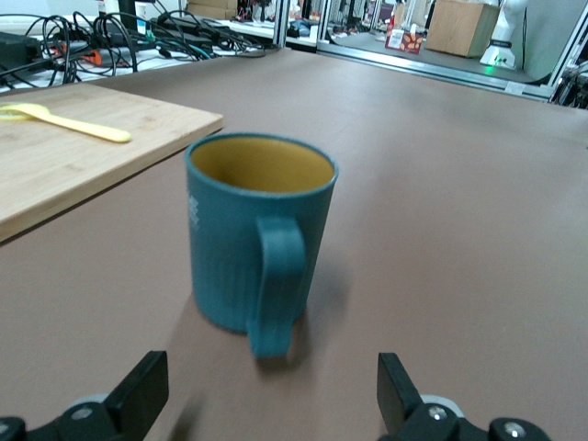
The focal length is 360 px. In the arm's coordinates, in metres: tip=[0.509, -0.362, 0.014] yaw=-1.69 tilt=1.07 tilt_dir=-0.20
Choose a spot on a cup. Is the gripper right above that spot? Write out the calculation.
Cup: pixel (262, 230)
Going straight down, the gripper lands at: (269, 391)
Error right in the picture ≈ -0.011 m
Error up in the picture ≈ 0.024 m
Picture right, in the arm's axes = (cos(yaw), sin(yaw)) = (cos(-1.69), sin(-1.69)) = (-0.119, -0.993)
Picture up, in the arm's axes = (-sin(yaw), cos(yaw)) = (0.993, -0.119)
Move = error right * picture right + error up * picture up = -0.011 * (-0.119, -0.993) + 0.024 * (0.993, -0.119) = (0.025, 0.008) m
New position = tip + move = (0.509, -0.362) + (0.025, 0.008) = (0.534, -0.354) m
Length of the move = sqrt(0.025^2 + 0.008^2) = 0.026 m
Lined up (within 0.02 m)? 0.026 >= 0.02, so no
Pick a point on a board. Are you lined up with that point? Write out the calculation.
Board: pixel (73, 155)
Going straight down, the gripper lands at: (269, 391)
Error right in the picture ≈ -0.197 m
Error up in the picture ≈ 0.212 m
Picture right, in the arm's axes = (cos(yaw), sin(yaw)) = (cos(-1.69), sin(-1.69)) = (-0.119, -0.993)
Picture up, in the arm's axes = (-sin(yaw), cos(yaw)) = (0.993, -0.119)
Move = error right * picture right + error up * picture up = -0.197 * (-0.119, -0.993) + 0.212 * (0.993, -0.119) = (0.234, 0.170) m
New position = tip + move = (0.509, -0.362) + (0.234, 0.170) = (0.743, -0.192) m
Length of the move = sqrt(0.234^2 + 0.170^2) = 0.289 m
Lined up (within 0.02 m)? 0.289 >= 0.02, so no
